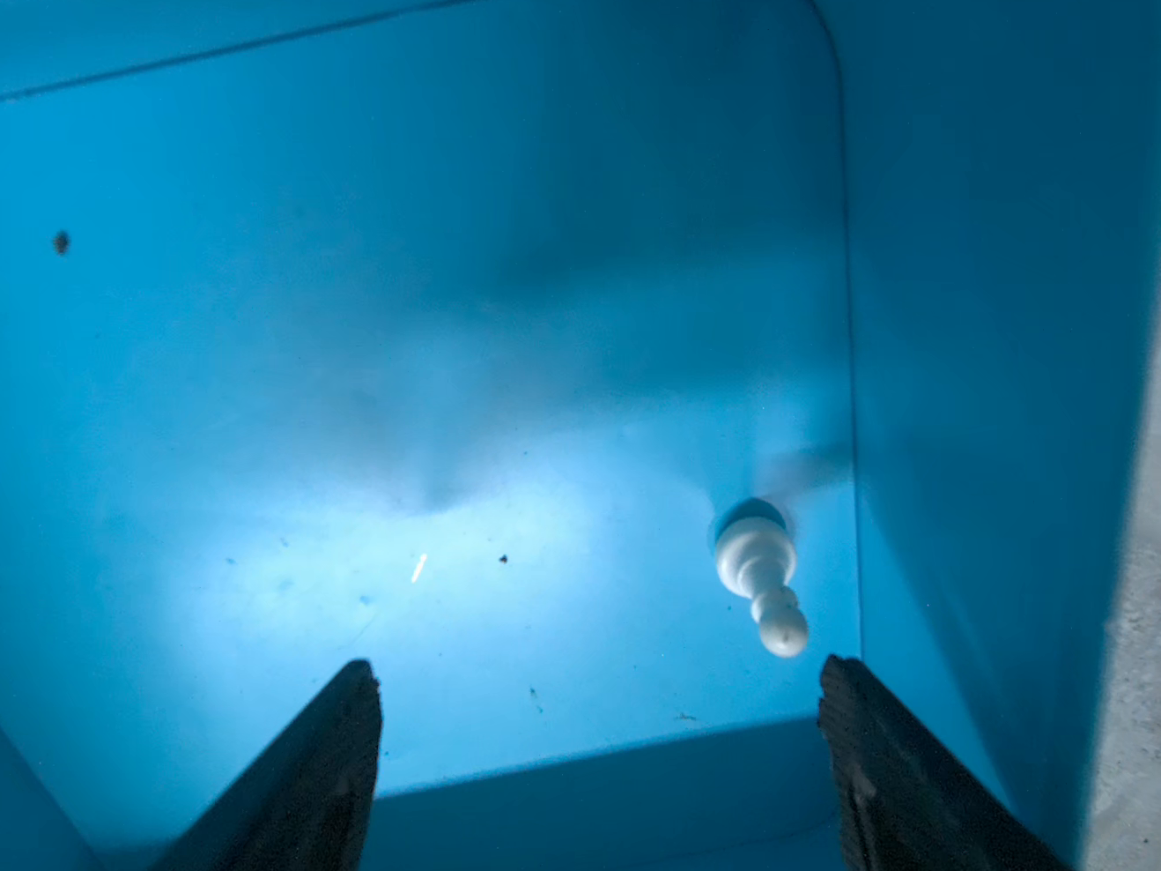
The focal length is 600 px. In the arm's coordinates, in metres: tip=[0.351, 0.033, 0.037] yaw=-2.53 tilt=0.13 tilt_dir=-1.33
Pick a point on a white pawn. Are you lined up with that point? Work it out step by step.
White pawn: at (753, 547)
Spot straight below the gripper: (583, 569)
Gap right in the picture ≈ 0.031 m
Gap up in the picture ≈ 0.010 m
Picture right, in the arm's axes = (cos(yaw), sin(yaw)) = (cos(-2.53), sin(-2.53)) = (-0.819, -0.574)
Picture up, in the arm's axes = (-sin(yaw), cos(yaw)) = (0.574, -0.819)
Move = gap right · picture right + gap up · picture up = 0.031 · (-0.819, -0.574) + 0.010 · (0.574, -0.819) = (-0.020, -0.026) m
New position = tip + move = (0.351, 0.033) + (-0.020, -0.026) = (0.331, 0.007) m
Distance to move = √((-0.020)² + (-0.026)²) = 0.033 m
Lined up (within 0.02 m)? 0.033 ≥ 0.02, so no
